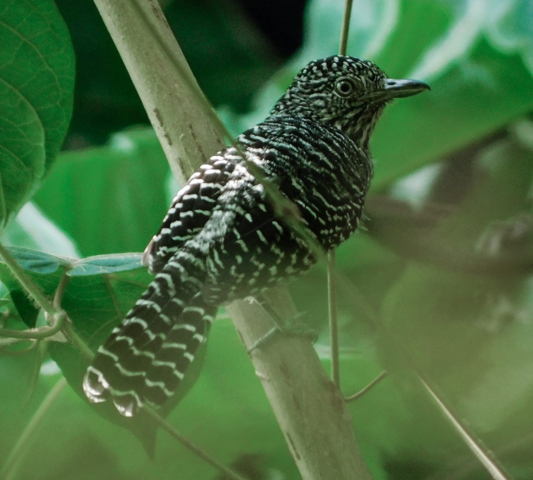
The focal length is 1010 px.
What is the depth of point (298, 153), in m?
0.365
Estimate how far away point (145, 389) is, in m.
0.307
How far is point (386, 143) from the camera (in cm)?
50.4
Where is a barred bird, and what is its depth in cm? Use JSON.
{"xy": [248, 226], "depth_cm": 33.8}
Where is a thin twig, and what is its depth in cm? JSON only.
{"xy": [333, 318], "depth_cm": 32.1}
